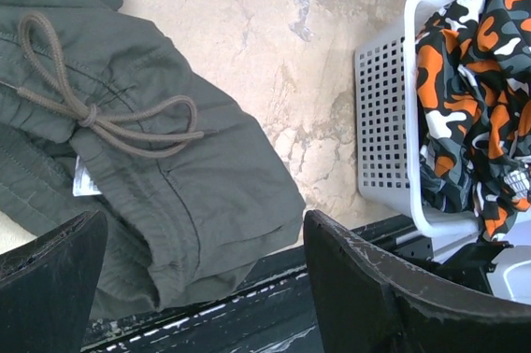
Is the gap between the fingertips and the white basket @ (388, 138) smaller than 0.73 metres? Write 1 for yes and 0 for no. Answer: 1
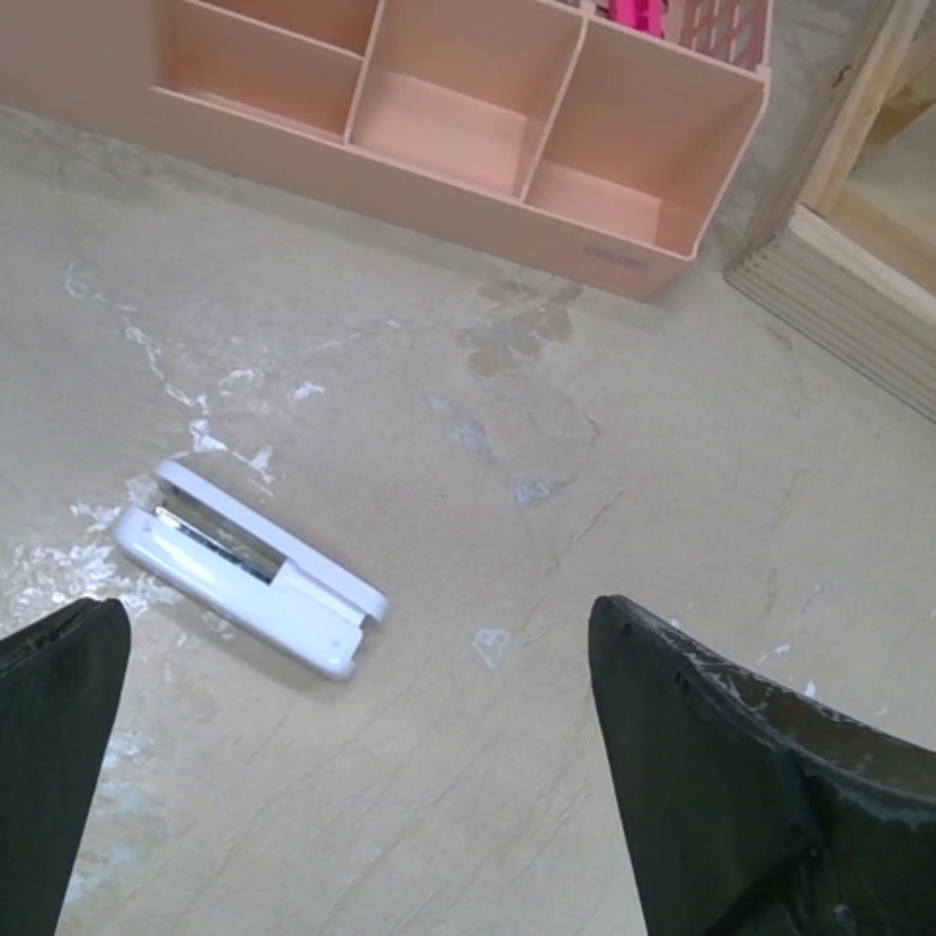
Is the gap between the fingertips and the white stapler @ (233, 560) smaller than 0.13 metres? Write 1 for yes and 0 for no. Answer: 0
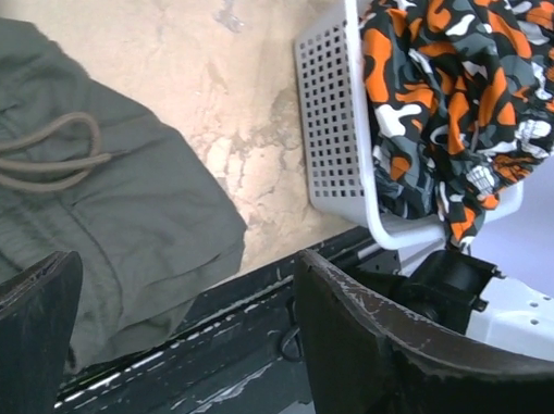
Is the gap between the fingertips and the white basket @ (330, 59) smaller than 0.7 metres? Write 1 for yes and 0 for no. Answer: 1
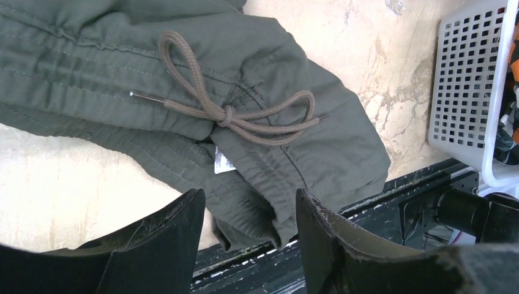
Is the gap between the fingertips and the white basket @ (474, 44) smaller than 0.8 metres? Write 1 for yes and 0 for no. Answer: 1
